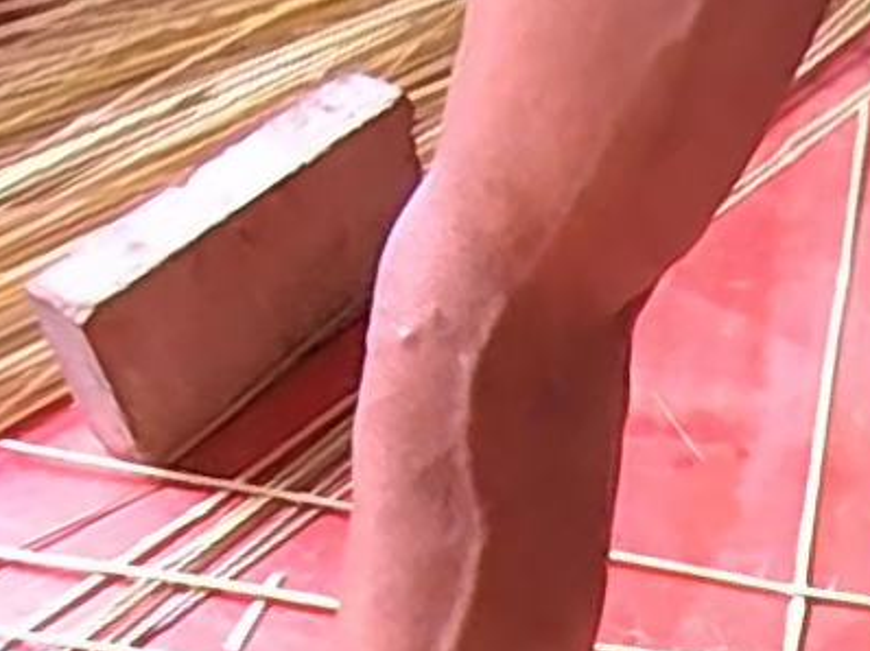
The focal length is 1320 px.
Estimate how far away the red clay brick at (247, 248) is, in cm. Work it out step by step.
Opposite edges: (70, 394), (414, 131)
Real size ≈ 23.1 cm
Size in pixels = sqrt((414 - 70)^2 + (394 - 131)^2) = 433 px
Distance = focal length * real size / size in pixels = 1320 * 23.1 / 433 = 70.4 cm
